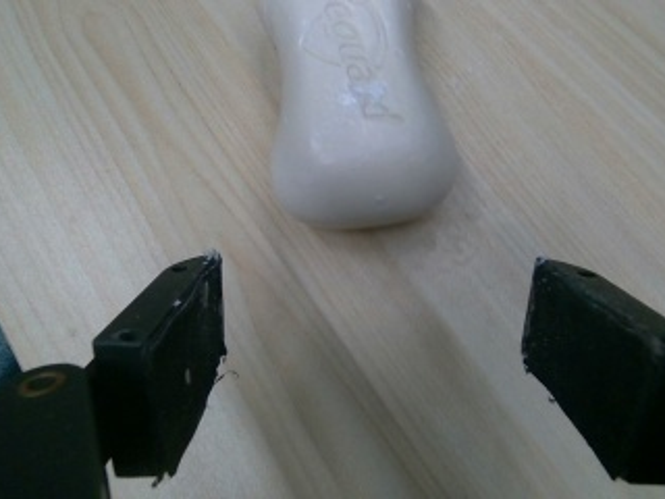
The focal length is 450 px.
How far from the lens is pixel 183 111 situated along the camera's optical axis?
0.485ft

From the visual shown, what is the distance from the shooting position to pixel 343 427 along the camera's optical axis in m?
0.127

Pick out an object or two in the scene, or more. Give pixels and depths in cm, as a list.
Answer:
- soap bar (358, 115): 11.3 cm

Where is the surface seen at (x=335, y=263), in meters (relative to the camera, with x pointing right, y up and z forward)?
(0.001, -0.004, 0.137)

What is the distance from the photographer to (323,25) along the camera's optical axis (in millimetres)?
119

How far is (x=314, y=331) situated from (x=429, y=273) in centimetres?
3.9

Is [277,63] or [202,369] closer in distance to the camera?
[202,369]

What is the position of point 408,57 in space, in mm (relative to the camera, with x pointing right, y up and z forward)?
(20, 51, 119)

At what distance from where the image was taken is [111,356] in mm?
63

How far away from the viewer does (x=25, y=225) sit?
0.139 m

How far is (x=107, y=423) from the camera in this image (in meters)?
0.066

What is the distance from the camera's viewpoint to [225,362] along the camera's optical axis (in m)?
0.130

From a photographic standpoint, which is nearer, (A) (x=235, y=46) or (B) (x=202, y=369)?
(B) (x=202, y=369)

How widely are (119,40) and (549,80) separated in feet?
0.483

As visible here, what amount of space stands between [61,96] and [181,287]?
110mm

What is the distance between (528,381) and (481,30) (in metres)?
0.117

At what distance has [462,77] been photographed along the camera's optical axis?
5.97 inches

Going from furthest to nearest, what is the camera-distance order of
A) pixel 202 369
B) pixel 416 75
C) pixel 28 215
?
pixel 28 215 → pixel 416 75 → pixel 202 369
